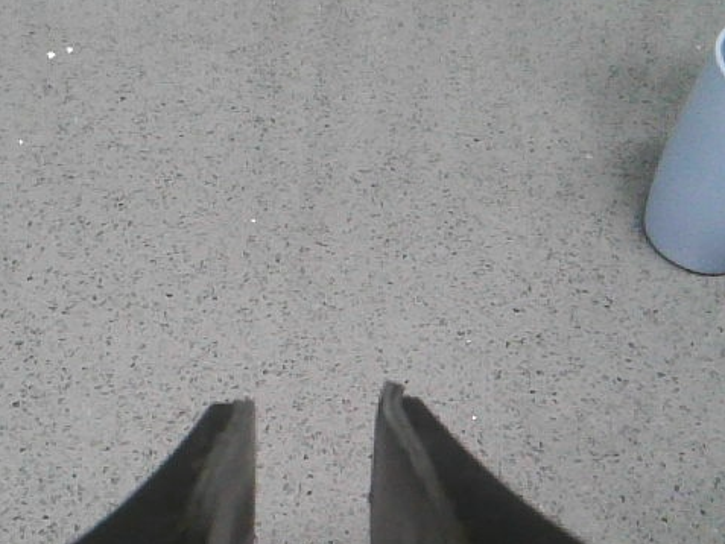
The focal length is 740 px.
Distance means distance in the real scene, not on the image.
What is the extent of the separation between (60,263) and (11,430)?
0.282 ft

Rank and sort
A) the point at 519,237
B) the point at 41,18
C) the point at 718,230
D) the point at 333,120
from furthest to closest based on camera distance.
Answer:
the point at 41,18 → the point at 333,120 → the point at 519,237 → the point at 718,230

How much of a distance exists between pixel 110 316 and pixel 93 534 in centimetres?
27.2

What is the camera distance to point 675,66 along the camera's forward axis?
1.621 ft

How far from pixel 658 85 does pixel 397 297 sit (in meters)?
0.24

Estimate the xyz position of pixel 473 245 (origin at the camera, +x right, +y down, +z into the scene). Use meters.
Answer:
(0.056, -0.014, 0.384)

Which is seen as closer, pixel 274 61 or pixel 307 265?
pixel 307 265

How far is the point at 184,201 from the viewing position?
1.247ft

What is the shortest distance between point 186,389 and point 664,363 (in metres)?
0.22

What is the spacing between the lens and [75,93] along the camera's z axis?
42.0cm

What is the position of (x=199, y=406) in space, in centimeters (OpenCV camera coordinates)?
(-6.9, 5.7, 31.1)

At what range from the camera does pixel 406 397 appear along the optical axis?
117mm

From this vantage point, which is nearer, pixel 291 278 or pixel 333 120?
pixel 291 278

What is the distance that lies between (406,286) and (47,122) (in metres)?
0.22

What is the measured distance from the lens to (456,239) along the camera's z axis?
38.5 cm

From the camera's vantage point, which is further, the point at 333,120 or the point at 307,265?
the point at 333,120

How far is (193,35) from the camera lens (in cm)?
46.5

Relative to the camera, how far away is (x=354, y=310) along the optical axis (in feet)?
1.15

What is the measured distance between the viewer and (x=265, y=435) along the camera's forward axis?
0.31 m

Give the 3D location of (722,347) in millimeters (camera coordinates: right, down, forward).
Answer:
(167, 35, 361)

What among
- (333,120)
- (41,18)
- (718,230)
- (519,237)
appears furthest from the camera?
(41,18)

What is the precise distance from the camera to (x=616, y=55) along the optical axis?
496 mm

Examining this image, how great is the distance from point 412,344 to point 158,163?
0.554ft
